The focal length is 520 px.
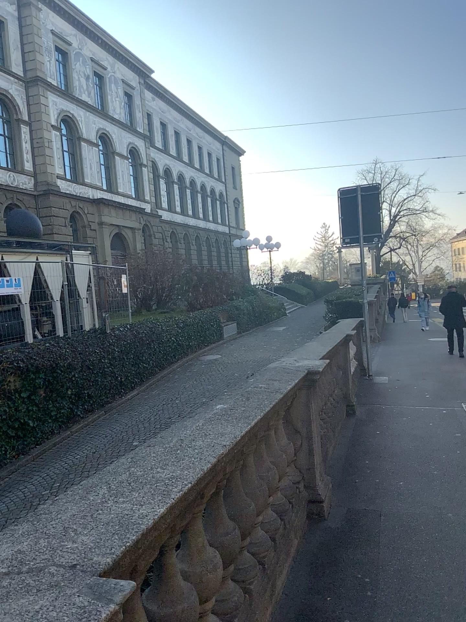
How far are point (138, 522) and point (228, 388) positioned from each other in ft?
5.41

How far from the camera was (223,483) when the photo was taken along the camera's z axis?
2244 millimetres

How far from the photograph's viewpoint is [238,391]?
2744mm

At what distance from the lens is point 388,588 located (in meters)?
2.74

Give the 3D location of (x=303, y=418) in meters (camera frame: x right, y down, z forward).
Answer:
(0.49, 0.77, 3.52)

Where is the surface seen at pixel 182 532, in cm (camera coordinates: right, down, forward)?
(-18, 83, 187)

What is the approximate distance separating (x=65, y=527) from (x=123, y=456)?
0.54 metres

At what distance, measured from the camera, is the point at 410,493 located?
397 cm

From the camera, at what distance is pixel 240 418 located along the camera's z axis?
219 cm

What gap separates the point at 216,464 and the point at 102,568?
68 cm

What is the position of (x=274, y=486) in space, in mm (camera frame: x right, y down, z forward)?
(241, 1036, 2941)

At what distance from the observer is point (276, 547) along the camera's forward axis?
9.34ft

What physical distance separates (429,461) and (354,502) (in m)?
1.17

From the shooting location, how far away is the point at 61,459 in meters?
1.74

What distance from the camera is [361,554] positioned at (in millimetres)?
3096

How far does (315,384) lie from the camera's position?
3801 millimetres
